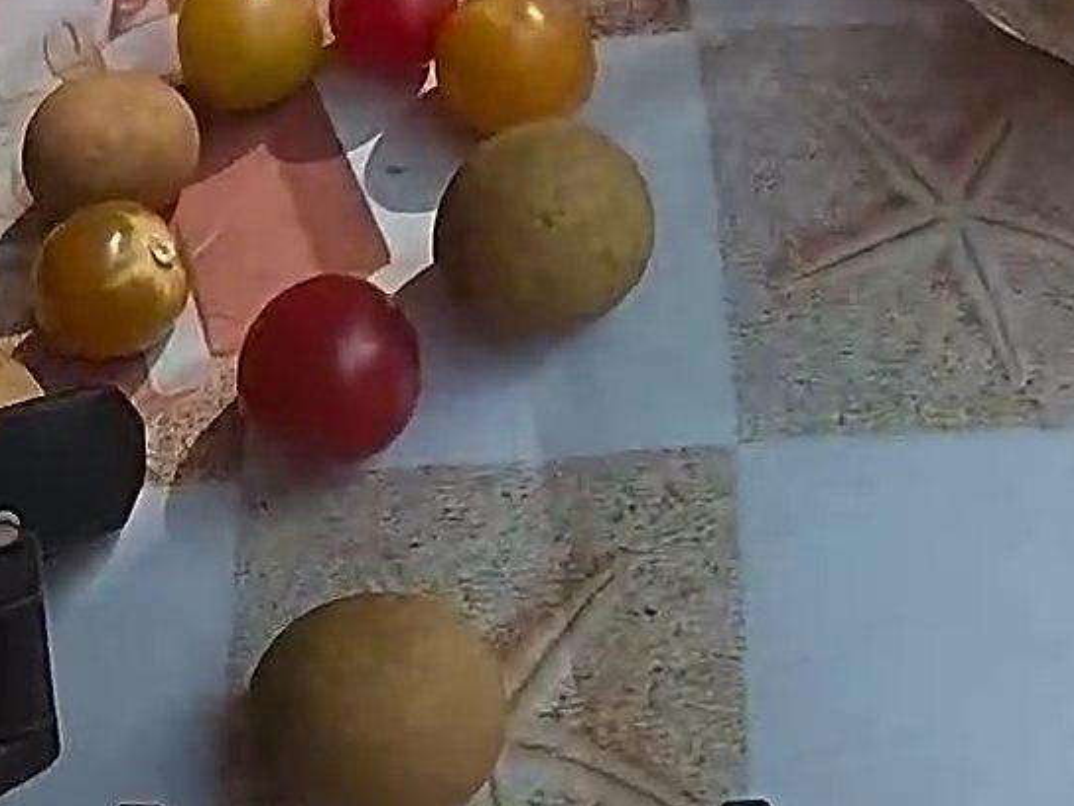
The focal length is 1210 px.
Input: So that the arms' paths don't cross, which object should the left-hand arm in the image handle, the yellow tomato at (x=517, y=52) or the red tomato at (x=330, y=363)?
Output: The red tomato
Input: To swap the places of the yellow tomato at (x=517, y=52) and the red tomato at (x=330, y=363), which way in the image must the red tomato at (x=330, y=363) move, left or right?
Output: Right
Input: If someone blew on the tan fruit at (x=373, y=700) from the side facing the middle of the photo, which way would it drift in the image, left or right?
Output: Left
